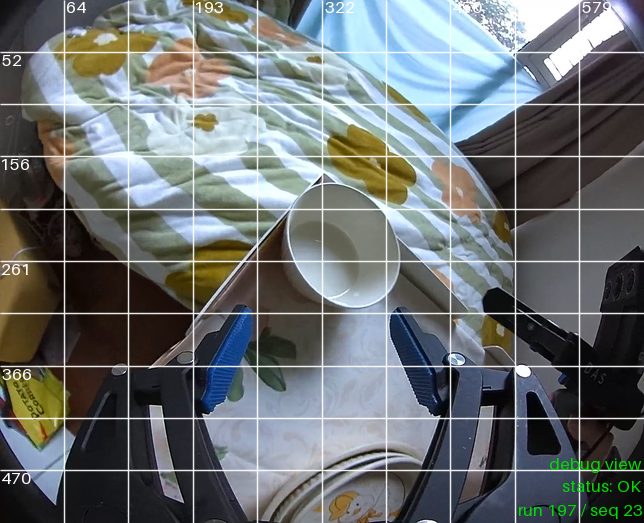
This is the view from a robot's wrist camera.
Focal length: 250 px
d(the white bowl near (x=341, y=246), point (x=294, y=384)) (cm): 14.6
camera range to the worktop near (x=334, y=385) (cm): 20.5
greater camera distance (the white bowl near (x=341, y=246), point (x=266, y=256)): white bowl near (x=341, y=246)
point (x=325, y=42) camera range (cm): 101.0
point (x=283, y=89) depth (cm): 60.1
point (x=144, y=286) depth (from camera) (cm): 70.0
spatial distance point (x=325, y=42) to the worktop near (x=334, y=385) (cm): 148.2
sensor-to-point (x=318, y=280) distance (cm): 23.6
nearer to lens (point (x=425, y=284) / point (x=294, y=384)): point (x=294, y=384)
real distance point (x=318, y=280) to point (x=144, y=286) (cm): 78.7
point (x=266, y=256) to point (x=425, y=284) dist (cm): 19.0
